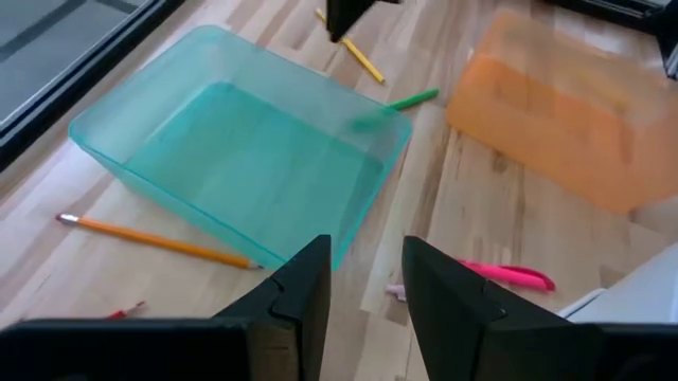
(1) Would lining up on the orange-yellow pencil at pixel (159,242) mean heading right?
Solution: No
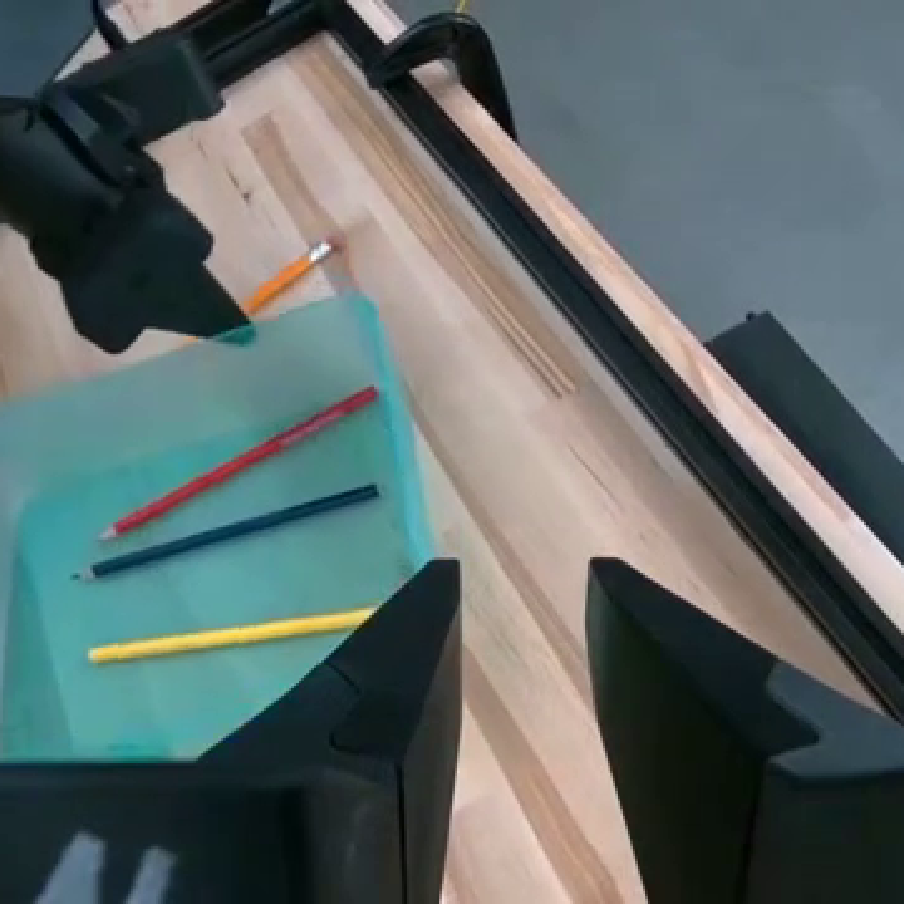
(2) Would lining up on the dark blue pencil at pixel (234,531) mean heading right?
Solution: No
